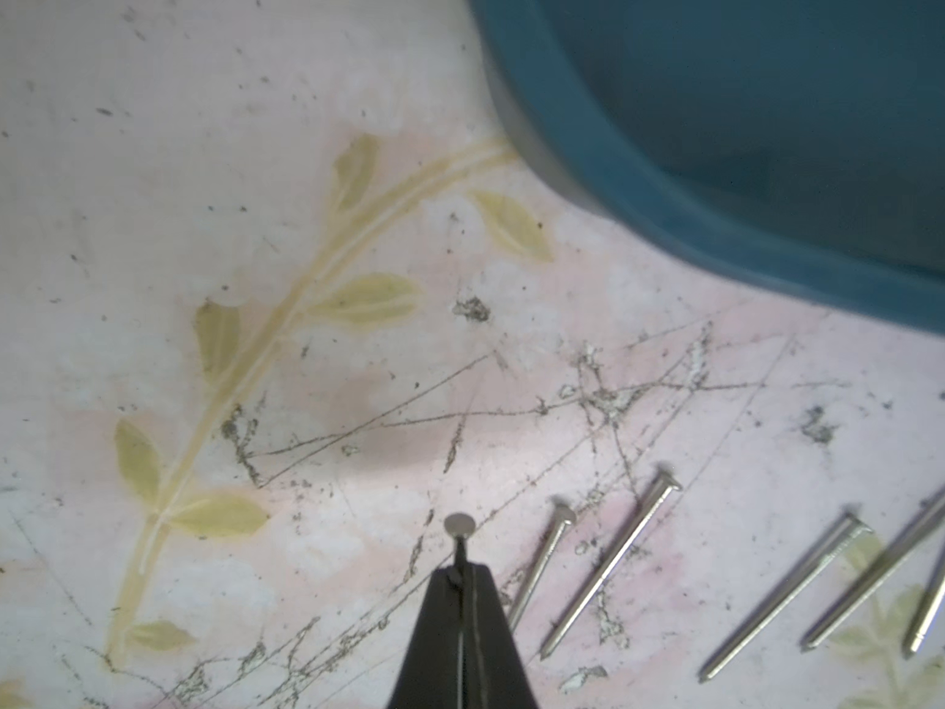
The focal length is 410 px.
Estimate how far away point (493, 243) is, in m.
0.111
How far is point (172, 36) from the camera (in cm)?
9.8
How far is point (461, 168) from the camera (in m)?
0.107
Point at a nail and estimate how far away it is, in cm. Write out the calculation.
Position in the image: (848, 528)
Edges: (705, 664), (860, 519)
Size in pixels = sqrt((860 - 705)^2 + (664 - 519)^2) = 212 px
Physical size ≈ 6.9 cm
Depth = focal length * physical size / size in pixels = 410 * 6.9 / 212 = 13.3 cm
